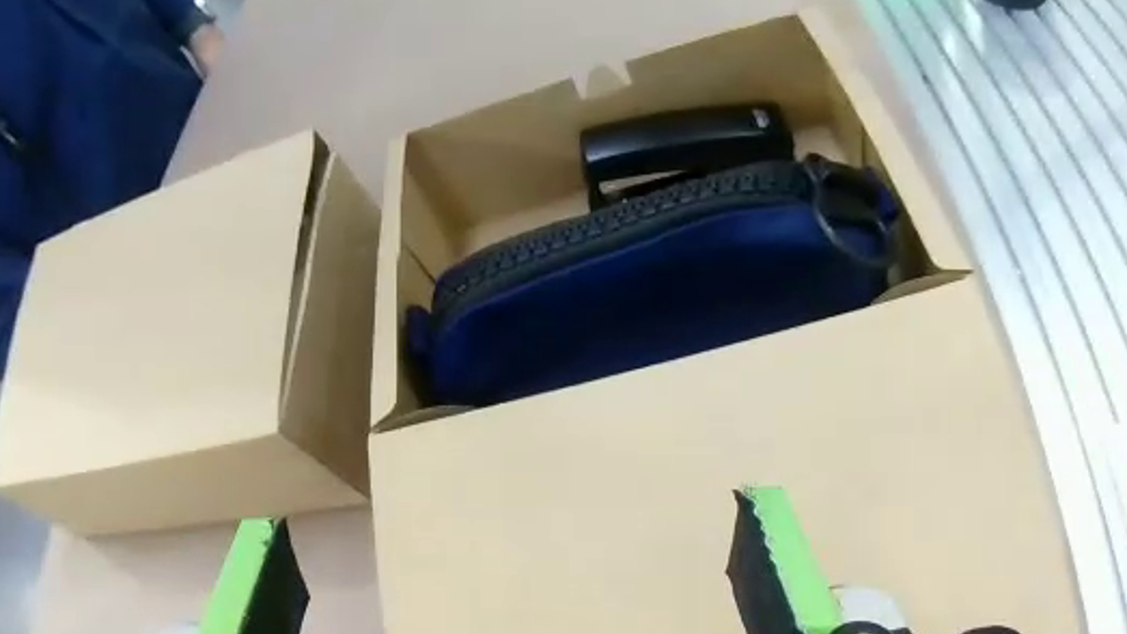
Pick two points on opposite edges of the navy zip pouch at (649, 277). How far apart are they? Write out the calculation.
Physical span ≈ 21.3 cm
Endpoints: (405, 343), (896, 211)
Apparent span = √((896 - 405)² + (343 - 211)²) = 508 px
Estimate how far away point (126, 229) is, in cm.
43.8
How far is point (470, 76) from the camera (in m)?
0.560
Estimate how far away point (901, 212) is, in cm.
27.5
